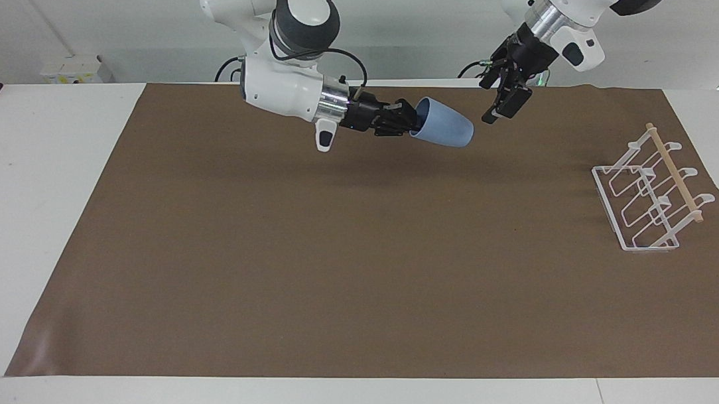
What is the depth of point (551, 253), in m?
0.931
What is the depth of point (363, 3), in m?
1.706
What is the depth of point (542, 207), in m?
0.996
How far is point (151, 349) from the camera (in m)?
0.805
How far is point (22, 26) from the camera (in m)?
1.723
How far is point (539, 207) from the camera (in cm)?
100.0
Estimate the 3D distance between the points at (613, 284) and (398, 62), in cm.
138.8
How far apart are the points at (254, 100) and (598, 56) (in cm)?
53.1
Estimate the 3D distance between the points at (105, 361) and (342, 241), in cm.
50.9
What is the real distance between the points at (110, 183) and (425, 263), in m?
0.805
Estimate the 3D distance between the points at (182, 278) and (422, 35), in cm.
141.2
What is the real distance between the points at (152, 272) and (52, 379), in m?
0.238
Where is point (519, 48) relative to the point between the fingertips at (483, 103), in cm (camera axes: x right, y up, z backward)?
2.7, 6.5, 12.0
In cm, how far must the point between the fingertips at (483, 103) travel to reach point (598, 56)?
20.7
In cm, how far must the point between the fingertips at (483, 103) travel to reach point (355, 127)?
23.7
